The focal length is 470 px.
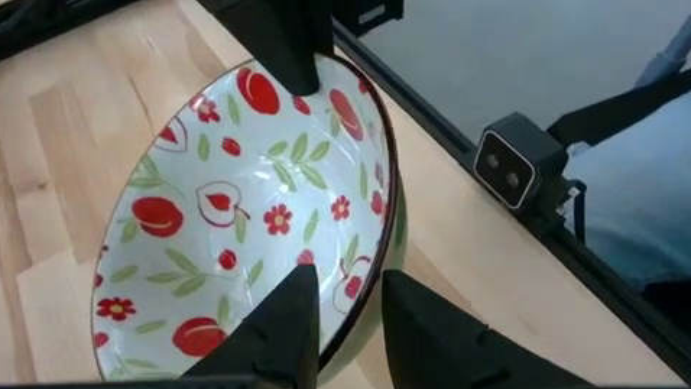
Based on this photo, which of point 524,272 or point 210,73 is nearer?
point 524,272

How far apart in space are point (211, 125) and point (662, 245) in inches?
20.13

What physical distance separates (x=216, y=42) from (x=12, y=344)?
31.0 centimetres

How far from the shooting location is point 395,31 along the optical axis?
5.317ft

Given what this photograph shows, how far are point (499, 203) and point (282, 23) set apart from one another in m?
0.234

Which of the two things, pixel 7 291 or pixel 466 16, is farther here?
pixel 466 16

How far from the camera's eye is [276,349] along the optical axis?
66 mm

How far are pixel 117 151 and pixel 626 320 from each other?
15.11 inches

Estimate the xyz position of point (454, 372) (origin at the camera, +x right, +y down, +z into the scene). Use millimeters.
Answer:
(15, 25, 66)

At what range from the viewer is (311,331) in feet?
0.254

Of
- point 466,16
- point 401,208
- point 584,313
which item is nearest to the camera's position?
point 401,208

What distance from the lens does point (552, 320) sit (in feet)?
0.915

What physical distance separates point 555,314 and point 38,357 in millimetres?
325

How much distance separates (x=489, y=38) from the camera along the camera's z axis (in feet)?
5.134

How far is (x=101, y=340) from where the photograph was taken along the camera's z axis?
145mm

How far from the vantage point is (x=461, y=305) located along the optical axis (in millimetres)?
288

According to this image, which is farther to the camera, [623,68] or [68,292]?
[623,68]

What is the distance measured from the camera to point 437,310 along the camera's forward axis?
84 mm

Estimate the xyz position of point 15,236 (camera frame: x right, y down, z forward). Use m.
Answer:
(-0.255, 0.032, 0.341)

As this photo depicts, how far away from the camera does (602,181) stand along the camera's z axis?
0.517 metres

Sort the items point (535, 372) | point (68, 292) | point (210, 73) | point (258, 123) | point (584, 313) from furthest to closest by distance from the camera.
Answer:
1. point (210, 73)
2. point (68, 292)
3. point (584, 313)
4. point (258, 123)
5. point (535, 372)

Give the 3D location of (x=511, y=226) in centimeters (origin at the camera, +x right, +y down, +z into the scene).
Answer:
(10.8, 2.1, 31.5)

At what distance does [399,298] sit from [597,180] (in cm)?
50.3
